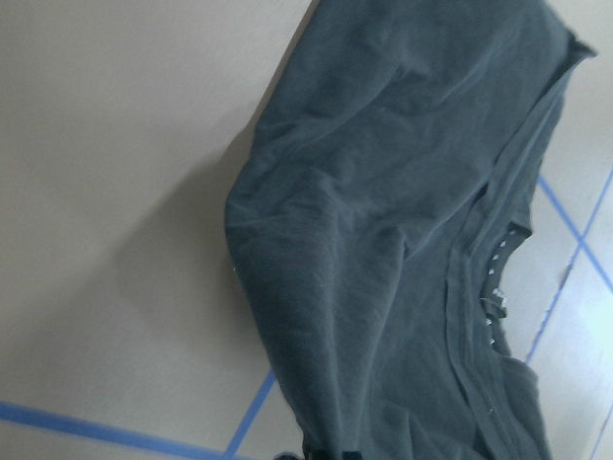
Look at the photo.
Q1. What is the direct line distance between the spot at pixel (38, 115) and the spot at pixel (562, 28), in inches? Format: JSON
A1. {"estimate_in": 18.8}

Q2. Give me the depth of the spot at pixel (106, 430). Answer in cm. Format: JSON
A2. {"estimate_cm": 28.1}

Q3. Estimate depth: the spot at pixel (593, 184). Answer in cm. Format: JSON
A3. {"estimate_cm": 58.0}

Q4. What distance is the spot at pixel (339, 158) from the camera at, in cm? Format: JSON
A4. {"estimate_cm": 32.4}

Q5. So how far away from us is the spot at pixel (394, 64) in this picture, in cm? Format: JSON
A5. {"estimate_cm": 34.5}

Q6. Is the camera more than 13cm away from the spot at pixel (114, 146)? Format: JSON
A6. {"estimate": true}

